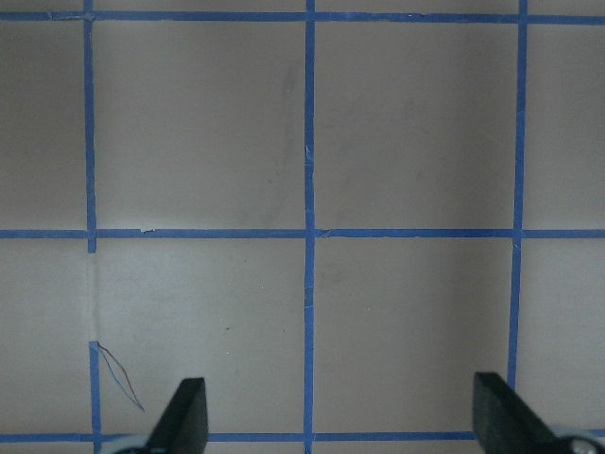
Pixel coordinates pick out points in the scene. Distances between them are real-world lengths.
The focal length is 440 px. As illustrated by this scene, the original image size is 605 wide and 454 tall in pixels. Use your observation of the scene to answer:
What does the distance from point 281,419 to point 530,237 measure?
14.07 inches

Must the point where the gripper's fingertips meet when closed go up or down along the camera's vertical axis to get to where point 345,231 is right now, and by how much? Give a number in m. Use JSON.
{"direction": "up", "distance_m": 0.053}

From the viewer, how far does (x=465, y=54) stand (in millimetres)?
487

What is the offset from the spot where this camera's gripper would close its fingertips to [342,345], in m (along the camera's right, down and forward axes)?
(0.032, 0.080, 0.350)

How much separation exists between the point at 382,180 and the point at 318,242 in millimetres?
101

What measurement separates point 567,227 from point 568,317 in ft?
0.346

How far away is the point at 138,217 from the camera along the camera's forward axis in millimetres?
493

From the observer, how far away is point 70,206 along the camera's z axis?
1.611 feet

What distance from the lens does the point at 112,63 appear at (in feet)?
1.576

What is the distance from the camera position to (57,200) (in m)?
0.490

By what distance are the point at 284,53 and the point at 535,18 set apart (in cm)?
28.2

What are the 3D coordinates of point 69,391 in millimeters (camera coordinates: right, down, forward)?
(-272, 190, 507)

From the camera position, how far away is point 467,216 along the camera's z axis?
1.644 feet

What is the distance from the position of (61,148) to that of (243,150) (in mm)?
200

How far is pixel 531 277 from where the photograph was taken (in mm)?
508

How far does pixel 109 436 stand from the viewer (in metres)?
0.512

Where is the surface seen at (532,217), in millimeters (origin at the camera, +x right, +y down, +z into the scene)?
(261, -11, 503)

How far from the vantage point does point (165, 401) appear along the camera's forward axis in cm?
51.0

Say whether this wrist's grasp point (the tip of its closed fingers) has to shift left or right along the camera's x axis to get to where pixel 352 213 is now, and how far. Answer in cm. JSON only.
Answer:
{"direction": "right", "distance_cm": 4.2}

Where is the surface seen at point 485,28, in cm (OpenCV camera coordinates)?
(20.0, -21.9, 48.5)

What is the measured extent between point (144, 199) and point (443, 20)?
1.268ft

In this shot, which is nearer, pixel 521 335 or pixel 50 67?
pixel 50 67

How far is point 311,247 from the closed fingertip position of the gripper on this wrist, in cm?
34.2
